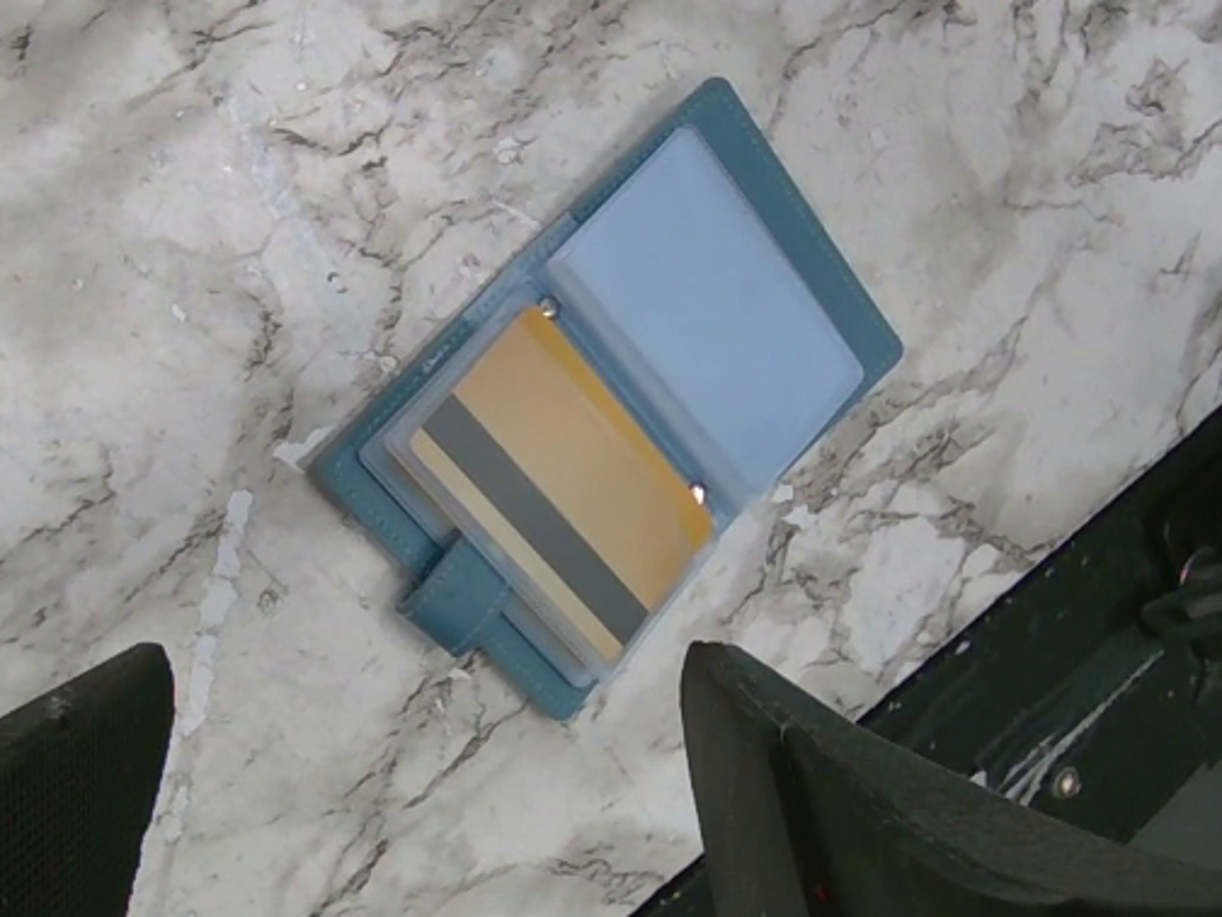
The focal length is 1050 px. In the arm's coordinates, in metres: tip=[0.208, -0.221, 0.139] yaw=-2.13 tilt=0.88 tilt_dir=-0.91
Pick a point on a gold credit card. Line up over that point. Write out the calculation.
Gold credit card: at (534, 450)
Where the gripper would land: (248, 575)
Gap right in the picture ≈ 0.072 m
Gap up in the picture ≈ 0.032 m
Picture right, in the arm's axes = (cos(yaw), sin(yaw)) = (cos(-2.13), sin(-2.13)) = (-0.531, -0.848)
Picture up, in the arm's axes = (-sin(yaw), cos(yaw)) = (0.848, -0.531)
Move = gap right * picture right + gap up * picture up = 0.072 * (-0.531, -0.848) + 0.032 * (0.848, -0.531) = (-0.011, -0.078) m
Goal = tip + move = (0.208, -0.221) + (-0.011, -0.078) = (0.197, -0.299) m
Length of the move = sqrt((-0.011)^2 + (-0.078)^2) = 0.079 m
Already lined up (within 0.02 m)? 0.079 >= 0.02, so no
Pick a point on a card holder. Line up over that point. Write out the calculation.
Card holder: at (629, 386)
Where the gripper would land: (248, 575)
Gap right in the picture ≈ 0.104 m
Gap up in the picture ≈ 0.050 m
Picture right, in the arm's axes = (cos(yaw), sin(yaw)) = (cos(-2.13), sin(-2.13)) = (-0.531, -0.848)
Picture up, in the arm's axes = (-sin(yaw), cos(yaw)) = (0.848, -0.531)
Move = gap right * picture right + gap up * picture up = 0.104 * (-0.531, -0.848) + 0.050 * (0.848, -0.531) = (-0.013, -0.115) m
Goal = tip + move = (0.208, -0.221) + (-0.013, -0.115) = (0.195, -0.336) m
Length of the move = sqrt((-0.013)^2 + (-0.115)^2) = 0.116 m
Already lined up (within 0.02 m)? 0.116 >= 0.02, so no
